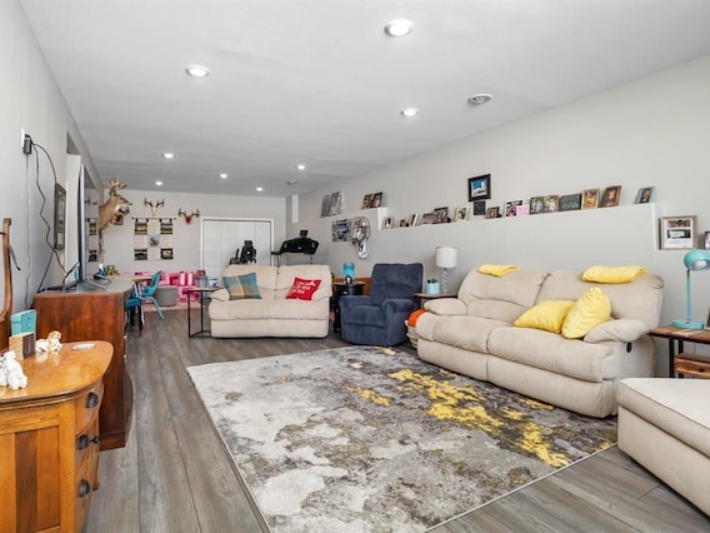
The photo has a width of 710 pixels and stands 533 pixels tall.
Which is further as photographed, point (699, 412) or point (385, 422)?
point (385, 422)

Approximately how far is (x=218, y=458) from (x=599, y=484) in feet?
6.20

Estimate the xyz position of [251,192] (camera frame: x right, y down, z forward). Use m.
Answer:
(-2.30, -1.66, 9.21)

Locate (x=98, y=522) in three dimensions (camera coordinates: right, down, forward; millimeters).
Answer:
(-1035, 1030, 1660)

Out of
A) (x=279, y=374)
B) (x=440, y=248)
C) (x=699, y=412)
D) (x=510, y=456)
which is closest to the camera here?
(x=699, y=412)

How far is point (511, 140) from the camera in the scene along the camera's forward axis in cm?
453

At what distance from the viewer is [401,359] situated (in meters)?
4.14

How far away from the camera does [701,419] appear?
1717 millimetres

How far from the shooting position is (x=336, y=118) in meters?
4.33

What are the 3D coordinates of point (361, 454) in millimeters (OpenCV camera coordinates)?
(37, 1001, 2199)

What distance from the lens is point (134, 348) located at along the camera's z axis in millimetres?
4673

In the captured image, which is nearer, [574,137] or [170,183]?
[574,137]

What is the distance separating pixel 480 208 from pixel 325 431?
3374mm

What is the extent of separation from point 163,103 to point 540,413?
159 inches

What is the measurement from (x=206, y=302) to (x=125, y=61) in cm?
530

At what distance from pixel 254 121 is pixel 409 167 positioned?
2487mm

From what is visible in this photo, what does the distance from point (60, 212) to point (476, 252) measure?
4.07m

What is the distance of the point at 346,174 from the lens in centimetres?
725

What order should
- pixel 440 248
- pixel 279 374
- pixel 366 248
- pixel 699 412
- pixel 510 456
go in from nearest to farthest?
pixel 699 412
pixel 510 456
pixel 279 374
pixel 440 248
pixel 366 248

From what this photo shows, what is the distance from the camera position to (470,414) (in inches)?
108

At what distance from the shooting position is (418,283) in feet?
16.9

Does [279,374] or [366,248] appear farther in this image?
[366,248]

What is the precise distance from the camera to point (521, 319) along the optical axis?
336 cm
